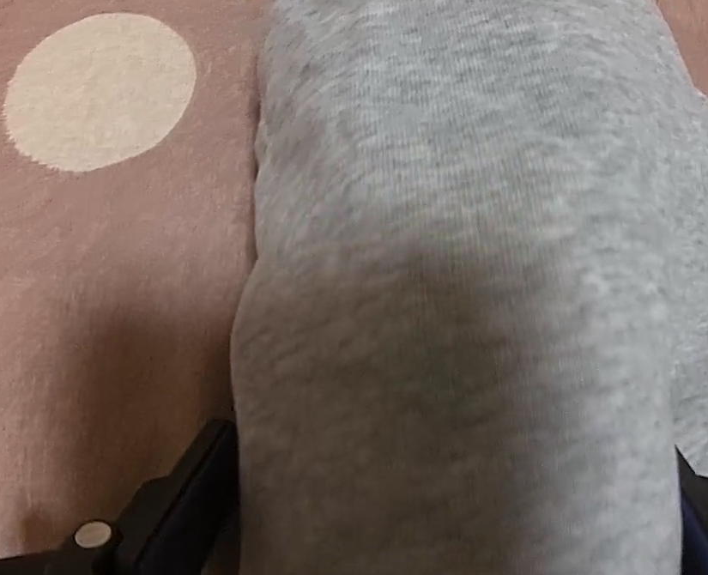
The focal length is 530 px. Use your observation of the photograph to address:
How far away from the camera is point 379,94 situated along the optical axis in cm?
9.3

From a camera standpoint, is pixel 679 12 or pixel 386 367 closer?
pixel 386 367

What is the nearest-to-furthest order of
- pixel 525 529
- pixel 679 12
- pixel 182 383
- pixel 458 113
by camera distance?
pixel 525 529 < pixel 458 113 < pixel 182 383 < pixel 679 12

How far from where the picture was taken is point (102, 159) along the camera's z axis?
130mm

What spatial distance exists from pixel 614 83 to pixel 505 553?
0.282ft

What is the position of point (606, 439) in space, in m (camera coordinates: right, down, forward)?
(0.035, 0.022, 0.067)

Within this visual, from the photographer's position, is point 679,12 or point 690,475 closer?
point 690,475

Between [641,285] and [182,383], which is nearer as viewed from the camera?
[641,285]

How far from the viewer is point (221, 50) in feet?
0.501

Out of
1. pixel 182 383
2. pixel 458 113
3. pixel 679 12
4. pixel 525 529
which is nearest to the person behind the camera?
pixel 525 529

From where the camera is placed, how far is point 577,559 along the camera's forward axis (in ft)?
0.200

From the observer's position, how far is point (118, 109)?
0.136 metres

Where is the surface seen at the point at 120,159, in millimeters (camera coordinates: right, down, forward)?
(-64, -34, 131)

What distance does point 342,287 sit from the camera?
8.6 centimetres

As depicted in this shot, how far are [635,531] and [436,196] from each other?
0.060 meters

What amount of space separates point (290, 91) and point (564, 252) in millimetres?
67

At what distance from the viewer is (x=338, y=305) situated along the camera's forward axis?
8.5 centimetres

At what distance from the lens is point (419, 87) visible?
0.299ft

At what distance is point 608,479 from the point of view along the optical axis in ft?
0.212

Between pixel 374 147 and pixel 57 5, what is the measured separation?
0.142m

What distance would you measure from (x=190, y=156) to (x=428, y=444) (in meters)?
0.102

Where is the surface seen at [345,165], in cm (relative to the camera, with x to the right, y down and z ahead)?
(-0.2, -2.1, 9.1)

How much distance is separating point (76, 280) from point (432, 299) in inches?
3.47
